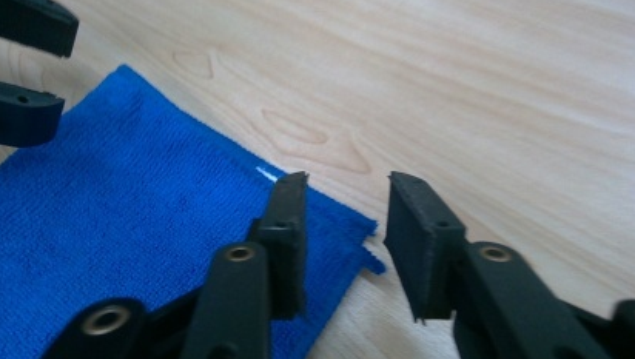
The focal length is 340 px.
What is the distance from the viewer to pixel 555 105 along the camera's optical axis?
0.159 metres

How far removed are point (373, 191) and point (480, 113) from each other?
67 millimetres

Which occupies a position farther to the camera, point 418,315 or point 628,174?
point 628,174

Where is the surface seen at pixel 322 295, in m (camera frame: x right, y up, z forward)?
(0.002, -0.042, 0.121)

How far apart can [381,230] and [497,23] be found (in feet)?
0.461

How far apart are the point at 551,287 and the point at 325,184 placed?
9.4 cm

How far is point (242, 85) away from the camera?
0.575 feet

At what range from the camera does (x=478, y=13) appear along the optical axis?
0.191 m

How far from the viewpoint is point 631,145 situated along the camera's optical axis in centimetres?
14.7

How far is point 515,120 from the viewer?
0.156m

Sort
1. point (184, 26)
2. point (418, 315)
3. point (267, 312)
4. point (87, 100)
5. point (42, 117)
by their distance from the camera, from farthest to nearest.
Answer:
point (184, 26) → point (87, 100) → point (42, 117) → point (418, 315) → point (267, 312)

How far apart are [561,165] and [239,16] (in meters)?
0.187

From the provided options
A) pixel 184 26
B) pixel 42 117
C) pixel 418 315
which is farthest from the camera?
pixel 184 26

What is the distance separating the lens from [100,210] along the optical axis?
0.140 meters

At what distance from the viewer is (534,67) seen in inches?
6.70

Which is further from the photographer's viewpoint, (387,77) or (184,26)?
(184,26)

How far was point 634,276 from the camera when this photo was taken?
4.83 inches

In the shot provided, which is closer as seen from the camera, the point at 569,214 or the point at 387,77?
the point at 569,214

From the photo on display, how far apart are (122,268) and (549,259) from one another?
15.5cm

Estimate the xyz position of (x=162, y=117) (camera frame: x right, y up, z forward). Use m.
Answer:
(-0.071, 0.028, 0.153)

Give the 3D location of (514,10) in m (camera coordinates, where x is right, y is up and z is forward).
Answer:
(0.113, 0.098, 0.190)

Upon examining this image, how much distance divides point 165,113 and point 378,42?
4.60 inches

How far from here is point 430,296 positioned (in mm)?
76
